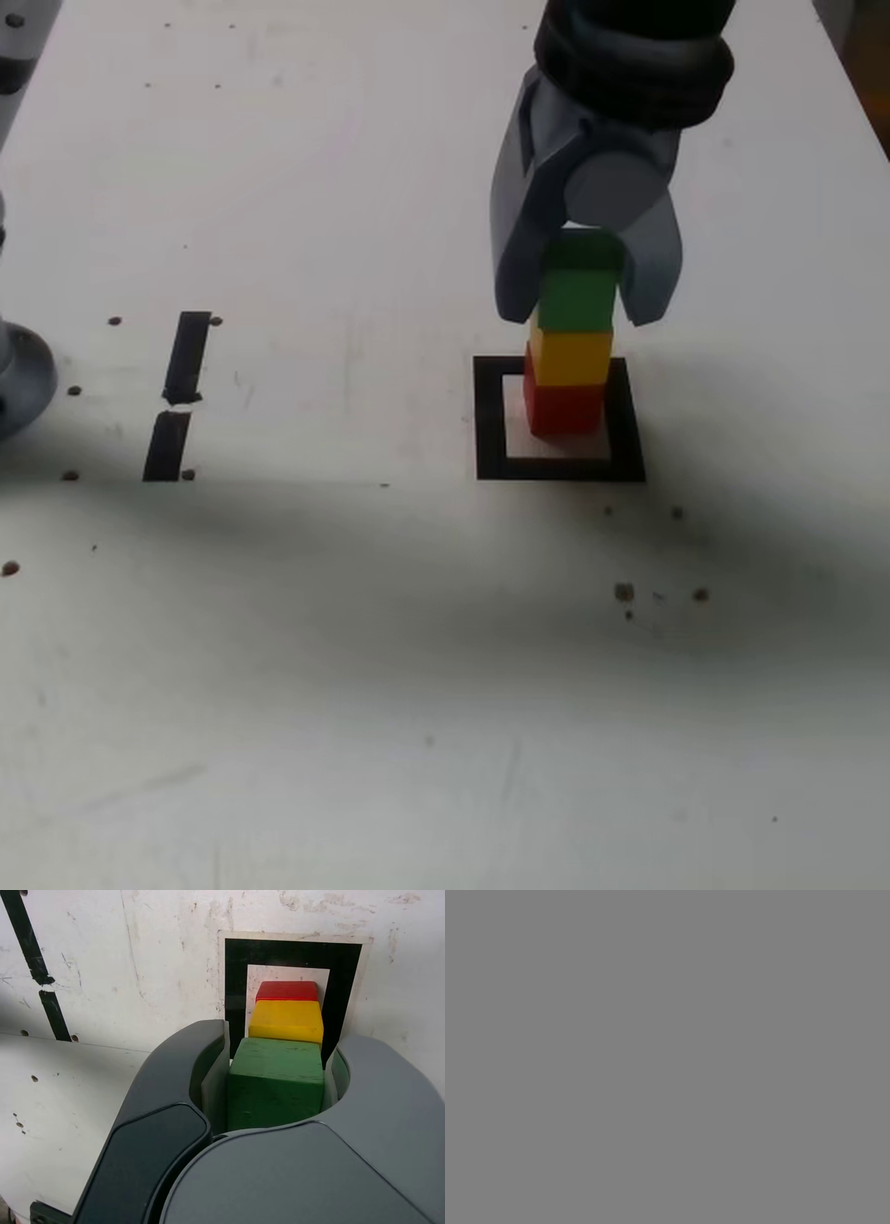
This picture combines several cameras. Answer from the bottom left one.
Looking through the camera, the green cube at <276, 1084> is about 4.3 inches away.
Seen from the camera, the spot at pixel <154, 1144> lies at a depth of 2.6 inches.
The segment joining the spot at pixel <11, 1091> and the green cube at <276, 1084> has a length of 15.8 inches.
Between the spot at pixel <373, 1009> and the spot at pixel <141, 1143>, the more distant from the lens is the spot at pixel <373, 1009>.
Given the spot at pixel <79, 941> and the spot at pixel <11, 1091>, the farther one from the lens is the spot at pixel <11, 1091>.
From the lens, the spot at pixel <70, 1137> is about 15.4 inches away.
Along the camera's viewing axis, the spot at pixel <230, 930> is 7.9 inches out.
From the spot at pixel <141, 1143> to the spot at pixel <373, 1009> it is 8.0 inches.
